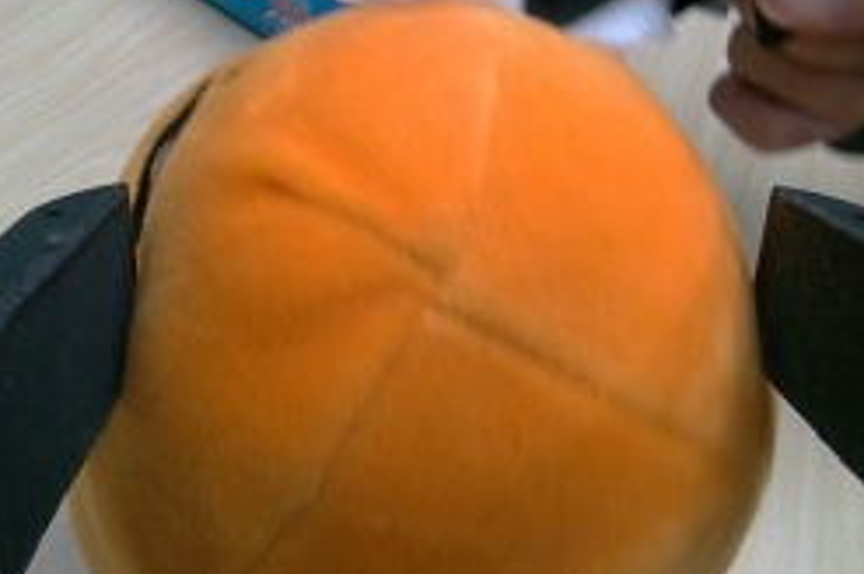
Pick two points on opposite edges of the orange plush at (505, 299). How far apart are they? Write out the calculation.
Physical size ~ 7.3 cm
Opposite edges: (138, 299), (750, 299)
Apparent size = 750 - 138 = 612 px
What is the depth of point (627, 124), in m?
0.09
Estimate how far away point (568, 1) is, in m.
0.14
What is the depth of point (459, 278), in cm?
7.8
